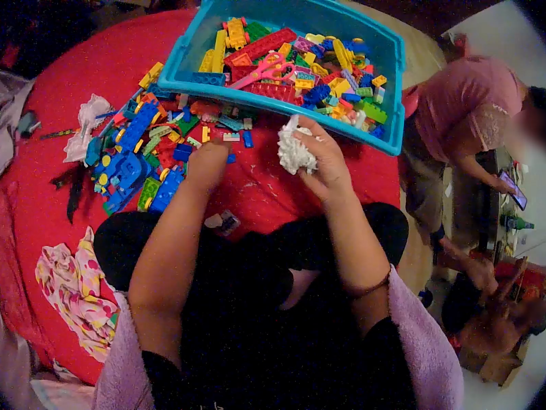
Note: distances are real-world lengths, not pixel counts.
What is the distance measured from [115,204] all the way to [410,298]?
549 millimetres

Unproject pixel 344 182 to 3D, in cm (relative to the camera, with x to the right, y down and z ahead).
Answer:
(9.5, -3.1, 27.2)

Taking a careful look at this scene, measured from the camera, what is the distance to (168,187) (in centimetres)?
36.9

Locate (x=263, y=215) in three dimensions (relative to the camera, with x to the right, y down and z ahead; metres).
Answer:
(-0.019, 0.022, 0.435)

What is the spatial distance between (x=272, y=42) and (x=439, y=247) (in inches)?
63.24

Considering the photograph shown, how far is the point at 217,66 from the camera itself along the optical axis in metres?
0.339

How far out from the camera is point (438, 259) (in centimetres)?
116.8

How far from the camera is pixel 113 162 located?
1.064ft

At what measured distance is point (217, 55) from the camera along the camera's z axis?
1.103 feet

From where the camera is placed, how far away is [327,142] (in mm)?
269

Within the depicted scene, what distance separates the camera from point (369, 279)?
0.959 feet

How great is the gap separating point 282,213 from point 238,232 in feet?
0.332

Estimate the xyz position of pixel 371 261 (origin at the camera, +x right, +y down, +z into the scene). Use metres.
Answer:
(0.155, 0.086, 0.295)

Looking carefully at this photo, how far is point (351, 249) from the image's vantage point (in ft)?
0.955

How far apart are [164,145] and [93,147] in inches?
7.30

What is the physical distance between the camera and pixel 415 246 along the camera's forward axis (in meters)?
1.243

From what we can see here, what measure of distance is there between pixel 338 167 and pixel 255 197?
0.201m

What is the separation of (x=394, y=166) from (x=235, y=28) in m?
0.507
